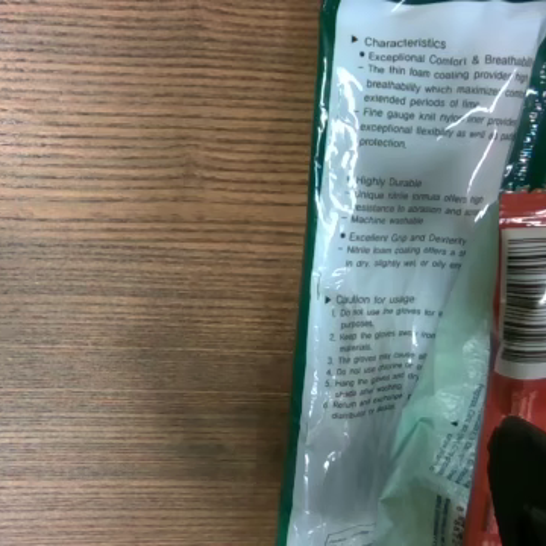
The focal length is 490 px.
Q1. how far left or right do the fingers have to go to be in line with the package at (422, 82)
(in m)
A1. 0.048 m to the right

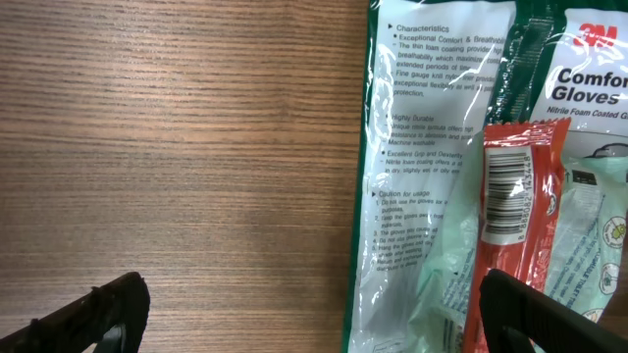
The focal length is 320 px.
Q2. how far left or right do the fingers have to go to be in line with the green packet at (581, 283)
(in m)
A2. 0.108 m to the right

